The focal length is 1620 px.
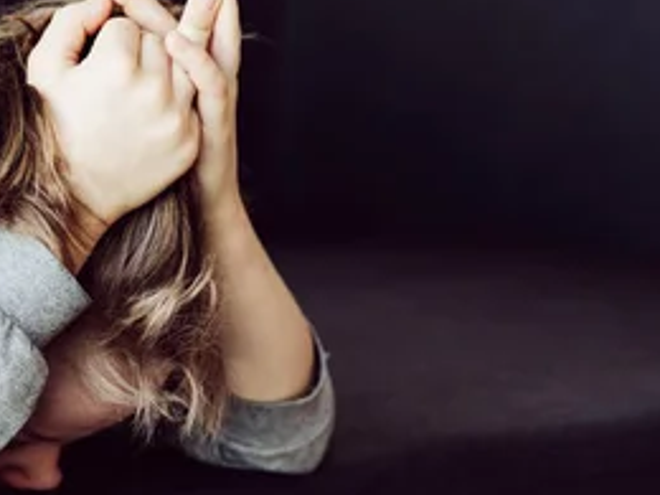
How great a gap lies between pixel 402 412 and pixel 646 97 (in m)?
0.69

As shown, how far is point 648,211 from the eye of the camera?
5.44 feet

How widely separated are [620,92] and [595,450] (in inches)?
26.9

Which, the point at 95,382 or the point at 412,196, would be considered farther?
the point at 412,196

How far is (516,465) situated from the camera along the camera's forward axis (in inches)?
39.8

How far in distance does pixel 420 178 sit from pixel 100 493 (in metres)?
1.00

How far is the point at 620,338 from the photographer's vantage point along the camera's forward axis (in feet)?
4.22

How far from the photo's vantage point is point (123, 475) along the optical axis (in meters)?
0.91

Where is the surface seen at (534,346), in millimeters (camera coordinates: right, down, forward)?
(155, 76, 1254)

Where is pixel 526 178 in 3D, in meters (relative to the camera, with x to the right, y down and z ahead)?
(0.21, -0.07, 1.74)

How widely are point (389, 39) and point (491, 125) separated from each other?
156mm

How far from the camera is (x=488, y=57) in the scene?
1749mm

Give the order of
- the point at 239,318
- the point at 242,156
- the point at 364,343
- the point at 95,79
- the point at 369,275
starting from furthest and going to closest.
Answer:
the point at 242,156 > the point at 369,275 > the point at 364,343 > the point at 239,318 > the point at 95,79

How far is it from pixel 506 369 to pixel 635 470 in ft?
0.49

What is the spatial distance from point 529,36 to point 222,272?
2.98 feet

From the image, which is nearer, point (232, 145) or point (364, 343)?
point (232, 145)

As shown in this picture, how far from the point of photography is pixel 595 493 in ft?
3.41

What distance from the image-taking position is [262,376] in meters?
0.92

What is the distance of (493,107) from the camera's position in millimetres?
1753

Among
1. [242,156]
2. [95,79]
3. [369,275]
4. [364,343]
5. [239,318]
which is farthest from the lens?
[242,156]

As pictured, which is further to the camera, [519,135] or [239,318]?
[519,135]

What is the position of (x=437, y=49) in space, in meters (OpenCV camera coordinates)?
(0.12, -0.21, 1.78)

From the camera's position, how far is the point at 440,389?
112 centimetres
